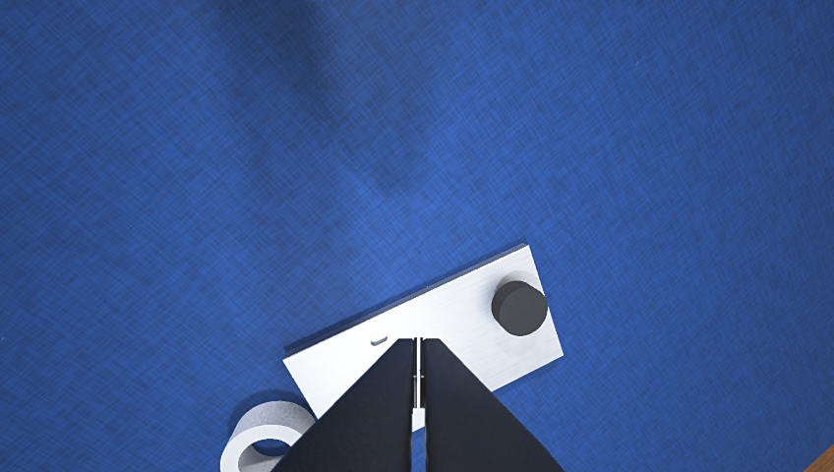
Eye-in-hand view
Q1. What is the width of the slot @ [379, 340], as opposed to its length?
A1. 0.6 cm.

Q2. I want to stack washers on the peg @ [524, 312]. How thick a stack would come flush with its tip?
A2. 1.2 cm.

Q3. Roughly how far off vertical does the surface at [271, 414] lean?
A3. 0°.

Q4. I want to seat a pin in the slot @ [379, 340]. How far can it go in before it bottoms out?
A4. 0.3 cm.

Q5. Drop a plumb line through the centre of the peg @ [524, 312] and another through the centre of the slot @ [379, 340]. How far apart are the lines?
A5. 9.1 cm.

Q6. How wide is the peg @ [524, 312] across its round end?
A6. 3.3 cm.

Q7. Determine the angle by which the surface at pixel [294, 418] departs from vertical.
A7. 0°.

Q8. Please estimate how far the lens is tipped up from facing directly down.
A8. 15°.

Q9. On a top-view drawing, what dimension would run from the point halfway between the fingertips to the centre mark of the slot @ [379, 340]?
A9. 4.0 cm.

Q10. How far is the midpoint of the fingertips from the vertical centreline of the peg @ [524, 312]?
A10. 8.2 cm.

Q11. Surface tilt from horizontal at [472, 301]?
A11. 0°.

